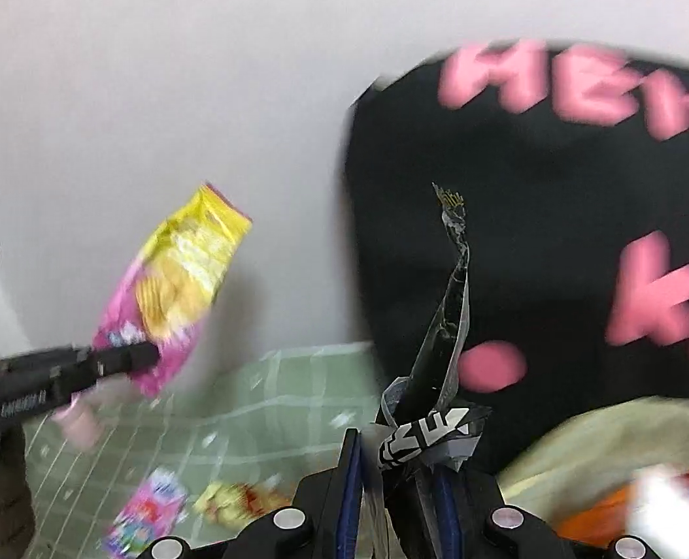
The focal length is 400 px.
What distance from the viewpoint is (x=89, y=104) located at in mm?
309

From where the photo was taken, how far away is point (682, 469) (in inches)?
5.83

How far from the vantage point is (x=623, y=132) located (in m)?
0.19

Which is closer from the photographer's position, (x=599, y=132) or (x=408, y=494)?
(x=408, y=494)

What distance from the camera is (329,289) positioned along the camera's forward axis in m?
0.37

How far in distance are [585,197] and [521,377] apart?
0.12m

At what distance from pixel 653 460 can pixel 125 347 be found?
11.95 inches

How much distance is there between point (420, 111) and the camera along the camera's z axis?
0.787ft

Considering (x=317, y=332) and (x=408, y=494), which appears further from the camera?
(x=317, y=332)

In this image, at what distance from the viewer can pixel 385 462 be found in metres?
0.10

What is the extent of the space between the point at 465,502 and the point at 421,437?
2.0 cm

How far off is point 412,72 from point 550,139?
10.0 cm

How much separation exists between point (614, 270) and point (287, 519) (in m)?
0.21

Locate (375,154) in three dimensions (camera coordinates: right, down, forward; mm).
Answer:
(19, -86, 265)

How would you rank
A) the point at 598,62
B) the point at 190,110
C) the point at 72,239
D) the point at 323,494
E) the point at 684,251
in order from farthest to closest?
the point at 72,239 > the point at 190,110 > the point at 598,62 > the point at 684,251 > the point at 323,494

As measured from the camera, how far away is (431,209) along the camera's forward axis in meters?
0.25

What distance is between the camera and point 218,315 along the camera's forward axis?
1.325ft

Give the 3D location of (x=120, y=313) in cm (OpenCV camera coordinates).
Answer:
(-14.1, 1.6, 22.5)

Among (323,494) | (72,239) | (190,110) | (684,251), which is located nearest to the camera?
(323,494)

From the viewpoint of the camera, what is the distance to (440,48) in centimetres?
26.1

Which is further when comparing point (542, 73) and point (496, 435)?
point (496, 435)

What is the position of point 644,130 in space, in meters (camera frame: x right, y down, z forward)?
(0.174, -0.100, 0.183)

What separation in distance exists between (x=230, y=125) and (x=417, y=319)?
0.719ft
